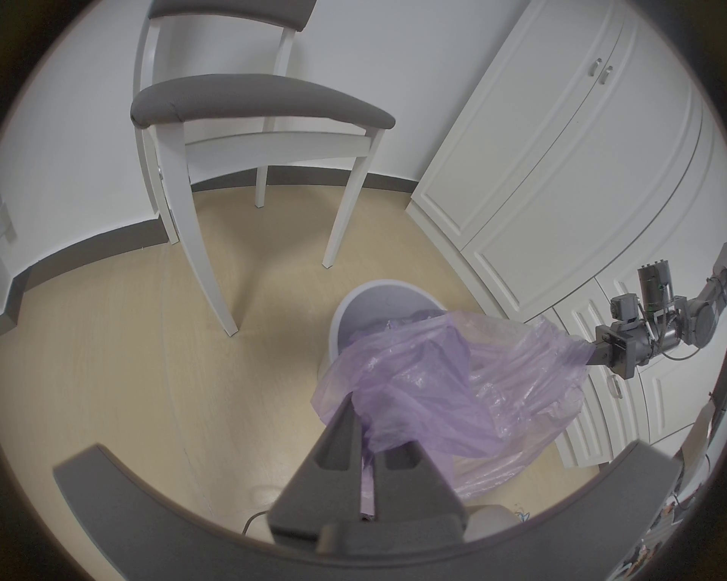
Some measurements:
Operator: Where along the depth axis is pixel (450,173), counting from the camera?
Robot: 74.3 centimetres
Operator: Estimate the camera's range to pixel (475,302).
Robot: 79.4 centimetres
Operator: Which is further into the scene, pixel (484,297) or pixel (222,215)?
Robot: Pixel (484,297)
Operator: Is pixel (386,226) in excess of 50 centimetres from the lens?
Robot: Yes
